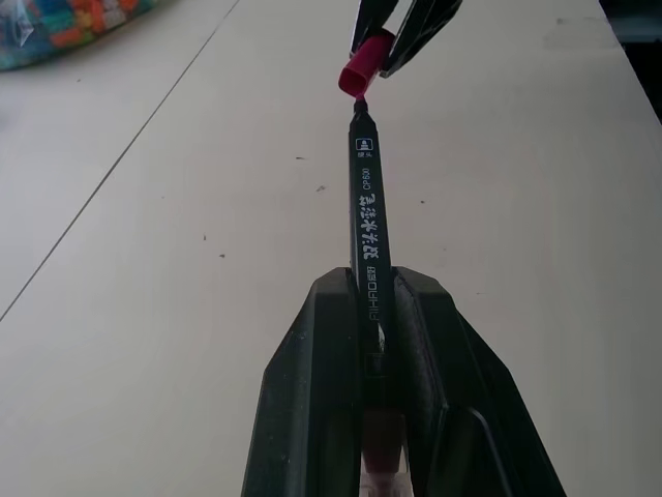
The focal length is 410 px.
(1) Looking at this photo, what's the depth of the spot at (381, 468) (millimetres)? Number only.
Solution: 78
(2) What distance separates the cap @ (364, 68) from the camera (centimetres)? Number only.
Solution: 12.9
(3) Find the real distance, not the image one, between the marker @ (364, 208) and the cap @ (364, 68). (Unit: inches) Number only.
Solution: 2.3
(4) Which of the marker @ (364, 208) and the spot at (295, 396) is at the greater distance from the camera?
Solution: marker @ (364, 208)
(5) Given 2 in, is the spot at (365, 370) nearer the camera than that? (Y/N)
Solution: N.
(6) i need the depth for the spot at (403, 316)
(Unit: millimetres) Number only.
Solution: 78
